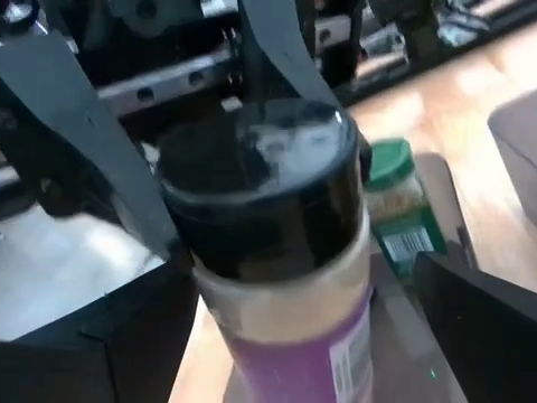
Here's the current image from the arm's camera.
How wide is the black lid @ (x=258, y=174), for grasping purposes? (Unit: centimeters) 3.8 cm
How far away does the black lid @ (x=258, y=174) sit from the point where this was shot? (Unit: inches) 2.6 in
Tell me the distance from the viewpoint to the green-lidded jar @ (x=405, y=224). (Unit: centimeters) 24.2 cm
